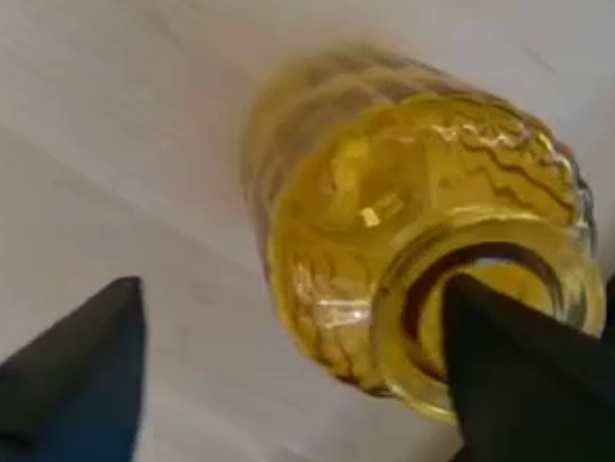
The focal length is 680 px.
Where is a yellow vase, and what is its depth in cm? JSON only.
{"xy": [414, 185], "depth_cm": 10.9}
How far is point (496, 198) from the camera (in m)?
0.107
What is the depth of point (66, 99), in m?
0.178
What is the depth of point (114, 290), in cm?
9.9
